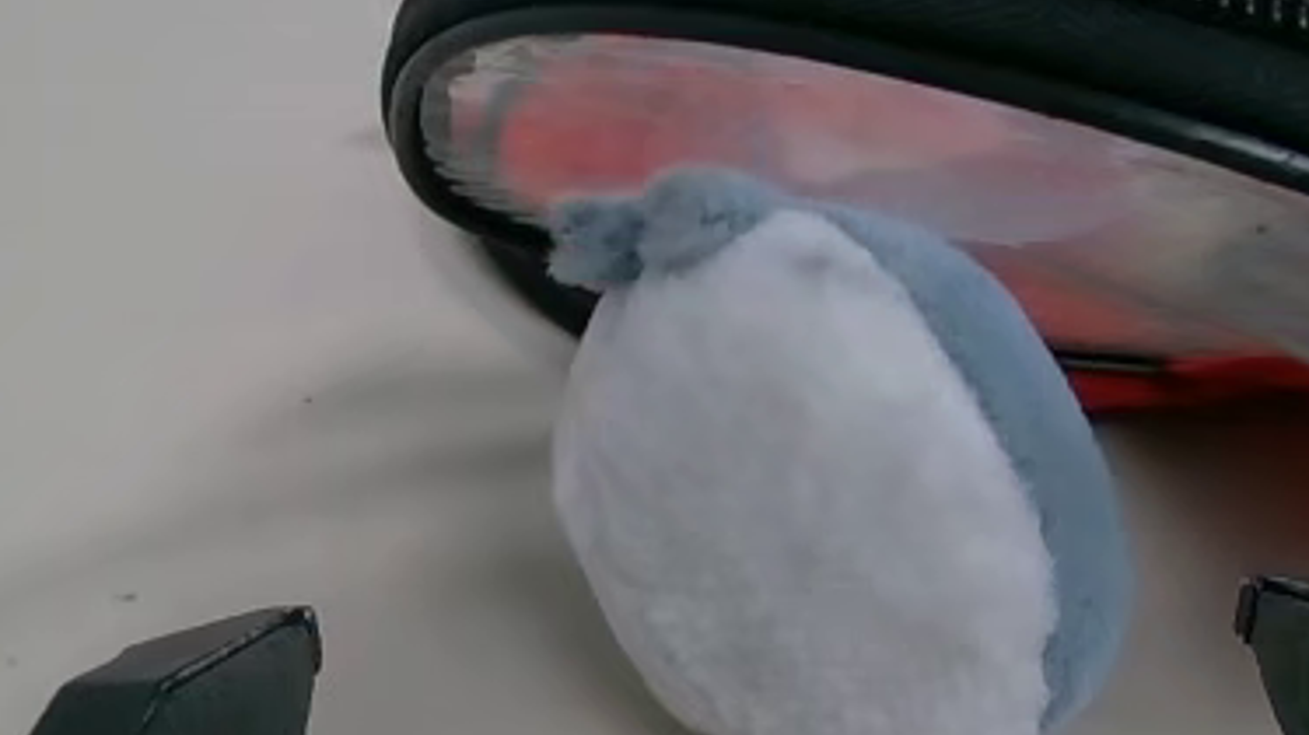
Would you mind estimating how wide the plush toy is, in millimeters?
78 millimetres.
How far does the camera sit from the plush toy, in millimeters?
140 millimetres.
